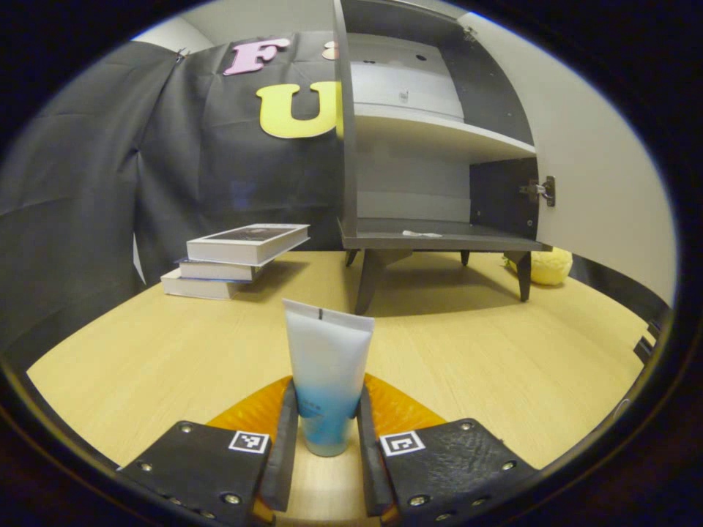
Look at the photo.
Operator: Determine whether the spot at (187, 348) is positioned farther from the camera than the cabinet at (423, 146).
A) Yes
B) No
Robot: B) No
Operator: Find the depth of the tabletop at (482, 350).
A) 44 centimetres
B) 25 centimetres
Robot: B) 25 centimetres
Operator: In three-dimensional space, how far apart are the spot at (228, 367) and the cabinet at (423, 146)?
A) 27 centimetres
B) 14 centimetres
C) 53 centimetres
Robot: C) 53 centimetres
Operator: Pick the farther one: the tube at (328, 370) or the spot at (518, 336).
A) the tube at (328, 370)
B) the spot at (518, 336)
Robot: B) the spot at (518, 336)
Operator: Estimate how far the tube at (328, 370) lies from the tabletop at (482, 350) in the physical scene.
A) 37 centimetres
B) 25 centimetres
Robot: B) 25 centimetres
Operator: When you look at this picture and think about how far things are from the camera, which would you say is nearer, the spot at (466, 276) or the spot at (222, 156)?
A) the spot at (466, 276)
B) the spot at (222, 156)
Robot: A) the spot at (466, 276)
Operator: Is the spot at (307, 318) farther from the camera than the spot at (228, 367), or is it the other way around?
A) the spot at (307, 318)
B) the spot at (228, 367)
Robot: B) the spot at (228, 367)
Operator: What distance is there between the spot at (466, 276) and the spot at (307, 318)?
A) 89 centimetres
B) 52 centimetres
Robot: B) 52 centimetres
